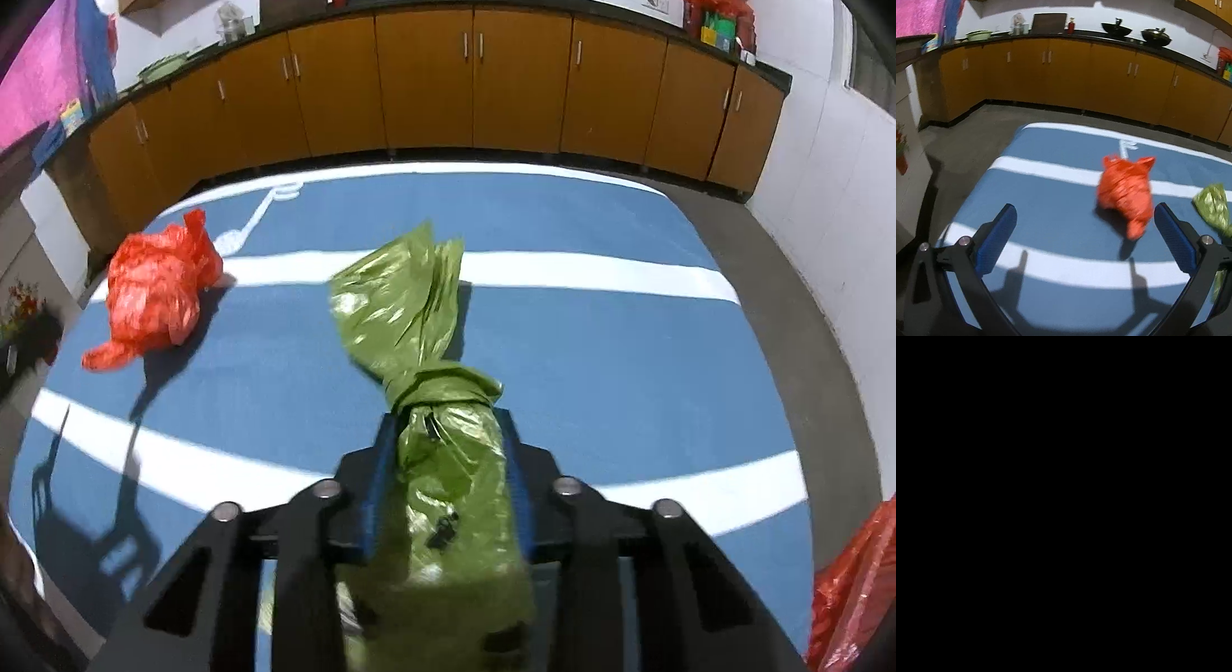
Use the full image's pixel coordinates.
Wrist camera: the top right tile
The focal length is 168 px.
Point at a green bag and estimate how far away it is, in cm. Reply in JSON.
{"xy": [1215, 208], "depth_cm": 18.0}
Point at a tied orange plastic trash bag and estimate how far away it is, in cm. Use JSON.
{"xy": [1125, 194], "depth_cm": 15.7}
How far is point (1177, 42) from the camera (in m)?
1.37
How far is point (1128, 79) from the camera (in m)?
1.29
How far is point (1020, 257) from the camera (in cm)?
13.5
